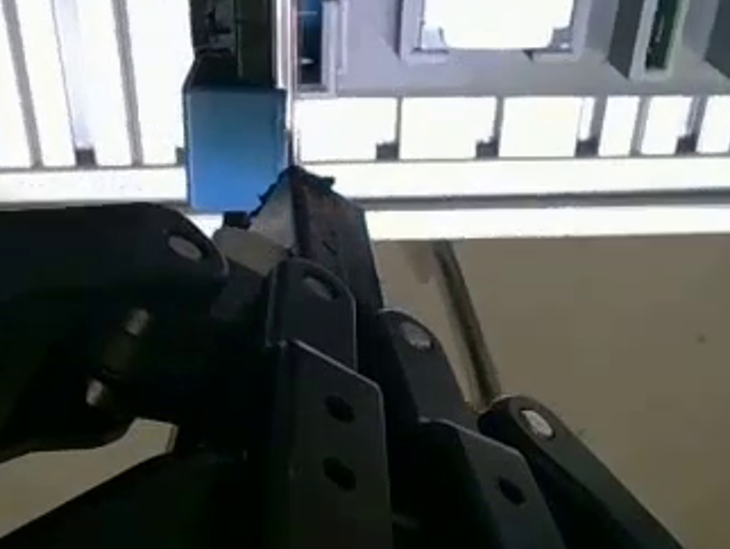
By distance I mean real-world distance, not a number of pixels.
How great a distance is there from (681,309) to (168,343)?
1.379 m

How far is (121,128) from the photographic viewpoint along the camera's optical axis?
1.116 feet

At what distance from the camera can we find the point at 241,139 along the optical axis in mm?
174

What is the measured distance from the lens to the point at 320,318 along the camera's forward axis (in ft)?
0.376

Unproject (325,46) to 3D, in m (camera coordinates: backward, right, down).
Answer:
(-0.309, -0.014, -0.078)

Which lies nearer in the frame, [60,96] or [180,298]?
[180,298]

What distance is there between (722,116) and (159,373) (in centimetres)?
30.5

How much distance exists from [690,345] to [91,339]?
4.698 feet

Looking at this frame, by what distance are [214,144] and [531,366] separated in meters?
1.302

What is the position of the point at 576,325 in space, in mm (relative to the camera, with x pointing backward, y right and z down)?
(-1400, 318, 77)

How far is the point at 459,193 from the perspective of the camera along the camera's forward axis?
1.214 feet

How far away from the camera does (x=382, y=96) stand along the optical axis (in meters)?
0.334

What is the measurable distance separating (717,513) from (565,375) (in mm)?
436

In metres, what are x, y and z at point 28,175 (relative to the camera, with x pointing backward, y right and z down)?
(-0.350, -0.135, -0.040)

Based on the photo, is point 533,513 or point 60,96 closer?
point 533,513

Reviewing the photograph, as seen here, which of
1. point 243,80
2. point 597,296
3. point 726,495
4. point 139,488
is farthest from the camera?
point 726,495

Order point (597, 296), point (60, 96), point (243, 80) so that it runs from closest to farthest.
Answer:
point (243, 80)
point (60, 96)
point (597, 296)

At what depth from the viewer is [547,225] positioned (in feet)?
1.234

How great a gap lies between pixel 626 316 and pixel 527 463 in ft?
4.406

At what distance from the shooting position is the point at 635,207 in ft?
1.230

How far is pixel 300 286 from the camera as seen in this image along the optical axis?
0.391 feet

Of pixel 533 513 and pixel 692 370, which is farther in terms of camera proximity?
pixel 692 370

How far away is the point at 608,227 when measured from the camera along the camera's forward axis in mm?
379
